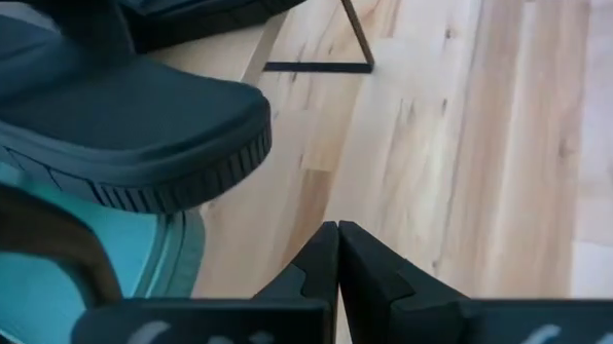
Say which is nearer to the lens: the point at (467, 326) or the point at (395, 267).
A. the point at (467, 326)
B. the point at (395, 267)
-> A.
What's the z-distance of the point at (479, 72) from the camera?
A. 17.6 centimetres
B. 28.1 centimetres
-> B.
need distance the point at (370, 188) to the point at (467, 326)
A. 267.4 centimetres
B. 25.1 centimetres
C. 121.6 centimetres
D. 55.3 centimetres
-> B.
